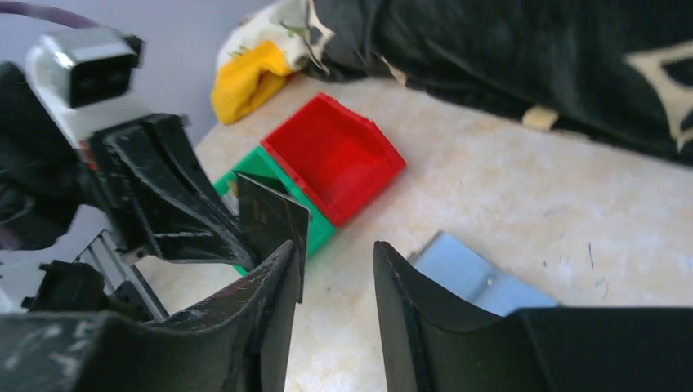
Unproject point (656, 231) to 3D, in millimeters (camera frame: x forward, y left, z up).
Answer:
(310, -275, -29)

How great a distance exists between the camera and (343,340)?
37.9 centimetres

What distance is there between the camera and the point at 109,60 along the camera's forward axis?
211 mm

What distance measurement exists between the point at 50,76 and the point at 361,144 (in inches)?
14.41

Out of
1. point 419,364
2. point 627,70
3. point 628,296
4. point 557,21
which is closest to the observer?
point 419,364

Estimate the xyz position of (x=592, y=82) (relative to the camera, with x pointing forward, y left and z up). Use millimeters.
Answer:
(345, -242, 114)

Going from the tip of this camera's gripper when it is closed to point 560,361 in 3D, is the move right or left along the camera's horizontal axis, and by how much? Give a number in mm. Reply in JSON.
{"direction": "right", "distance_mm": 23}

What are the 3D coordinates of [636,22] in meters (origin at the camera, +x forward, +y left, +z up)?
(0.297, -0.246, 0.150)

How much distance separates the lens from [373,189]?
44.0 centimetres

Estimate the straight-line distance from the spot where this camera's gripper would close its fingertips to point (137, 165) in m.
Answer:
0.16

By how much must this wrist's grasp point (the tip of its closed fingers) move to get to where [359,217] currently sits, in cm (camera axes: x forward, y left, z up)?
(31.5, -2.0, -0.5)

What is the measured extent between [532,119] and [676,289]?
0.22 meters

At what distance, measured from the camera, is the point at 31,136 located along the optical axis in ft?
0.82

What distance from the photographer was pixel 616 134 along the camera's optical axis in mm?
356

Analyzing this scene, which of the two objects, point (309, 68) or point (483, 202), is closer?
point (483, 202)

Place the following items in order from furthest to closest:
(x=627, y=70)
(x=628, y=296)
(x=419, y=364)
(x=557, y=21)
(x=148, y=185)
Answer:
1. (x=557, y=21)
2. (x=627, y=70)
3. (x=628, y=296)
4. (x=148, y=185)
5. (x=419, y=364)

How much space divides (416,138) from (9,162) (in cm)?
42.3

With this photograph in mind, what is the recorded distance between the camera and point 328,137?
22.16 inches

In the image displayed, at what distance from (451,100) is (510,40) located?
126 millimetres

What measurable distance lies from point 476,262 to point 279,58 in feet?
1.71

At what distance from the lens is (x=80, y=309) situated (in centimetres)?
43.3

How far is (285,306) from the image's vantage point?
11.5cm

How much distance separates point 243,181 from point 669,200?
0.37 meters

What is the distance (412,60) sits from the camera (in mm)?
498

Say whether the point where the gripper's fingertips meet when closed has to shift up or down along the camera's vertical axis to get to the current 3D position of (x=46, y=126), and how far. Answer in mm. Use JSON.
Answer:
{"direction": "up", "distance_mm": 72}

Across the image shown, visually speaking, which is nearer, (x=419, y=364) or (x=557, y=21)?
(x=419, y=364)

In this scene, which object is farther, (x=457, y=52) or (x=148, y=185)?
(x=457, y=52)
